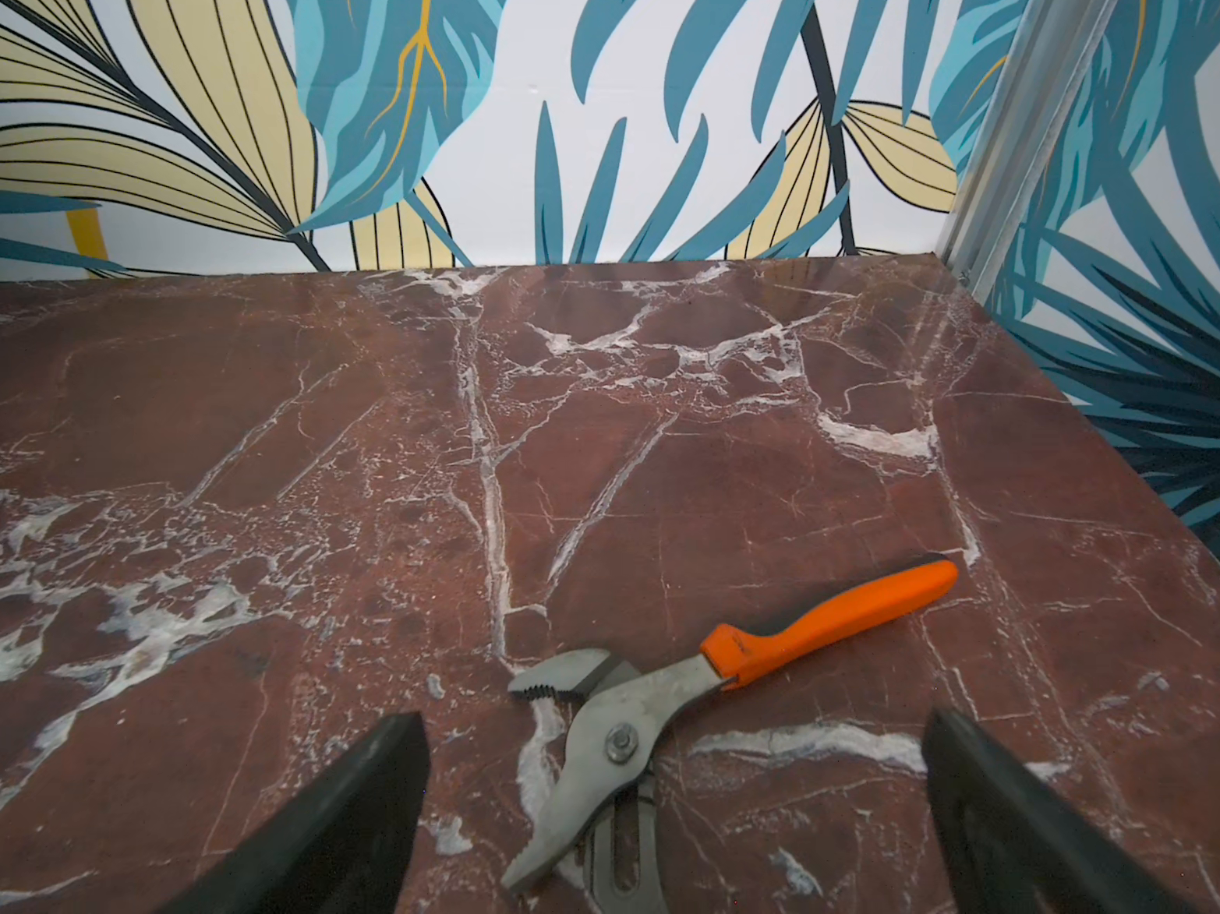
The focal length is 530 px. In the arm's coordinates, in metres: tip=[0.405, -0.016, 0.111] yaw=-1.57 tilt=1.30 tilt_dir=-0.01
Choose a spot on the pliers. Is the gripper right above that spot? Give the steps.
Pliers: at (619, 724)
Where the gripper would land: (663, 862)
Gap right in the picture: about -0.015 m
Gap up in the picture: about 0.033 m
Picture right, in the arm's axes = (cos(yaw), sin(yaw)) = (cos(-1.57), sin(-1.57)) = (0.001, -1.000)
Picture up, in the arm's axes = (-sin(yaw), cos(yaw)) = (1.000, 0.001)
Move = gap right * picture right + gap up * picture up = -0.015 * (0.001, -1.000) + 0.033 * (1.000, 0.001) = (0.033, 0.015) m
New position = tip + move = (0.405, -0.016) + (0.033, 0.015) = (0.438, -0.001) m
Distance to move = sqrt(0.033^2 + 0.015^2) = 0.036 m
Lined up (within 0.02 m)? 0.036 >= 0.02, so no
